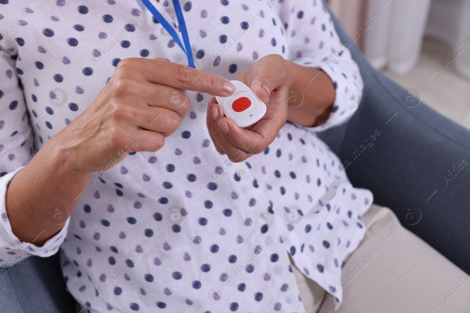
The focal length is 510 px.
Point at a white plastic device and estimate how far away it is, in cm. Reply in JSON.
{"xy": [242, 105], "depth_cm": 42.5}
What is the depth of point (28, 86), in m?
0.463
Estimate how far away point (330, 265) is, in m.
0.524
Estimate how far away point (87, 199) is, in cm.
49.4
